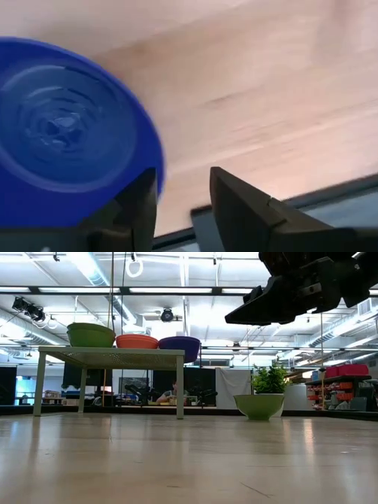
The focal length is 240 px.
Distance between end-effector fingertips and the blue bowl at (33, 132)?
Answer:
10.1cm.
